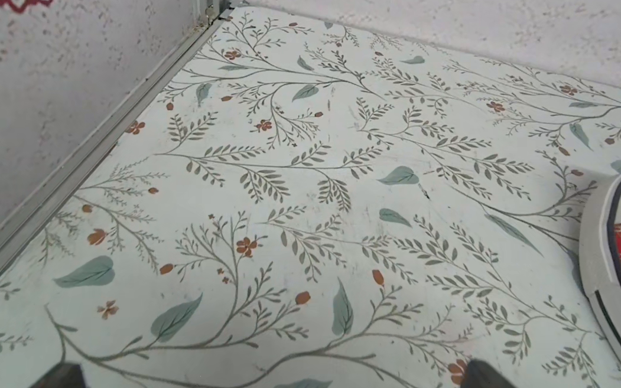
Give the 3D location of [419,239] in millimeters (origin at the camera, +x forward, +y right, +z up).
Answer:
(265, 69, -26)

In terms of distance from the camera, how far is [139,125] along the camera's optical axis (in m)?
0.304

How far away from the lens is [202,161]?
28.6 centimetres

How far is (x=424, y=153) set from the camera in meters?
0.315

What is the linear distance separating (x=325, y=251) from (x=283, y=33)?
0.832 feet

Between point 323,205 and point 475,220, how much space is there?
0.340 feet

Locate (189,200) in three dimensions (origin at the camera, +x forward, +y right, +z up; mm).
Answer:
(264, -83, -3)

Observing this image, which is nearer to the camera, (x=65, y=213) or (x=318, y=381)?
(x=318, y=381)

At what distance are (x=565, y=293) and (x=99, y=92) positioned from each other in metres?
0.377

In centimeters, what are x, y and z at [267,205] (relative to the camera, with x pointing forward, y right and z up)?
(26.8, -3.1, -0.7)

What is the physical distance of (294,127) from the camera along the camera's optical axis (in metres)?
0.319

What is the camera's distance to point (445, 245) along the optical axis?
10.43 inches

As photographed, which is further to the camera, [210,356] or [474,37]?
[474,37]

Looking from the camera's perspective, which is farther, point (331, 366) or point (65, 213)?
point (65, 213)

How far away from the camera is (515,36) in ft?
1.436

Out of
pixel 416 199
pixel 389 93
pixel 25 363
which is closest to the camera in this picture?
pixel 25 363

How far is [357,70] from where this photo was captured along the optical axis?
1.242 feet

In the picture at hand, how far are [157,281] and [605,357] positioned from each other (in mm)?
248

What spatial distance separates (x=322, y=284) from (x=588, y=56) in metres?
0.397

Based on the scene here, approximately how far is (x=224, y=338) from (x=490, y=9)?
0.409 meters

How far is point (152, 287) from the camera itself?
224 millimetres

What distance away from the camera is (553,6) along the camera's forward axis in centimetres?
41.1

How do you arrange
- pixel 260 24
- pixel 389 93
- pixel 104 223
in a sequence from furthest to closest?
pixel 260 24
pixel 389 93
pixel 104 223
